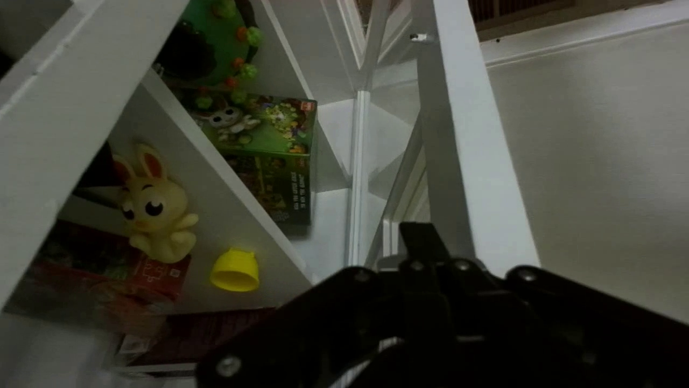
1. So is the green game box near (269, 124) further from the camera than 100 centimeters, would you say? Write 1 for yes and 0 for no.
0
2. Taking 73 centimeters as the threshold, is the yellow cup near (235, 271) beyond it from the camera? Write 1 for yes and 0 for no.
0
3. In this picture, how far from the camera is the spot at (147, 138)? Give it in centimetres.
32.6 centimeters
